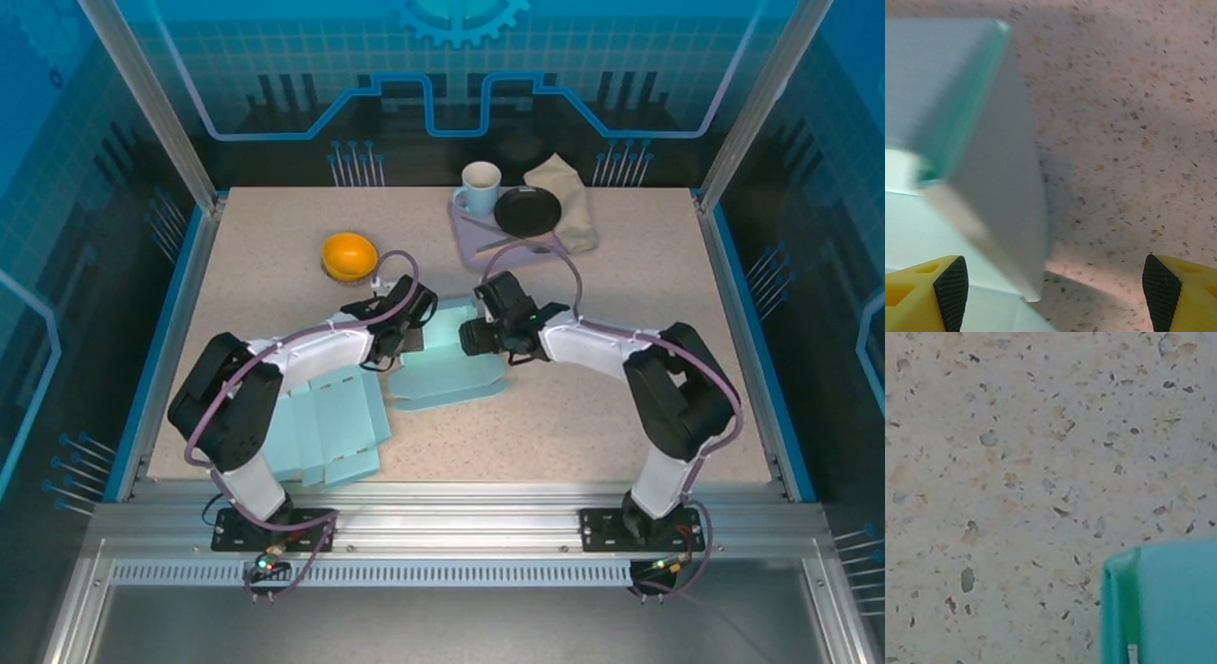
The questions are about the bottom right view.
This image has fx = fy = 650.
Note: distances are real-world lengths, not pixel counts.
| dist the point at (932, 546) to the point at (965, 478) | 1.8 cm. |
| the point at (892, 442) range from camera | 16.2 cm. |
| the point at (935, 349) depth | 16.6 cm. |
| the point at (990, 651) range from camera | 14.8 cm. |
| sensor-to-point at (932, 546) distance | 15.5 cm. |
